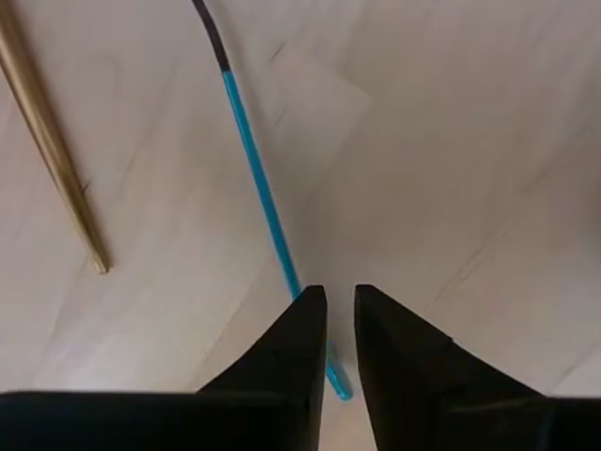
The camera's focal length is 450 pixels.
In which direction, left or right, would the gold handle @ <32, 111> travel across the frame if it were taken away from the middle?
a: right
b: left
b
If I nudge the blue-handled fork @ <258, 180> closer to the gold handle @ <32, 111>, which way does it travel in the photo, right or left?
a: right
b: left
b
